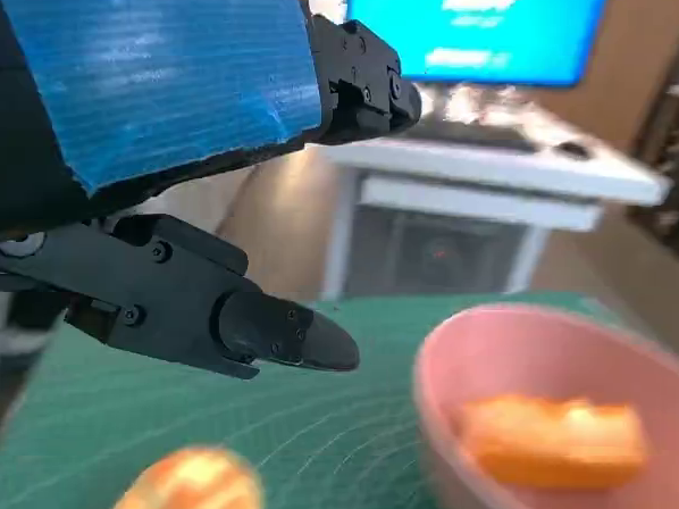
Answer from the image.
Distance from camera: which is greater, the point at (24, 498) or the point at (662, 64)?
the point at (662, 64)
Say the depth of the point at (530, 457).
27cm
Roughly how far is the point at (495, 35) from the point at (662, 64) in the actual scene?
256cm
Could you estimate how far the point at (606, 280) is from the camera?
207cm
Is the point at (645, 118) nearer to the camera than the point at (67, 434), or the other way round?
the point at (67, 434)
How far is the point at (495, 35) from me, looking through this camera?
93cm
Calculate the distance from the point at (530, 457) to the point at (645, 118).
325cm
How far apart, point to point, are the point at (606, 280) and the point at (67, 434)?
228cm
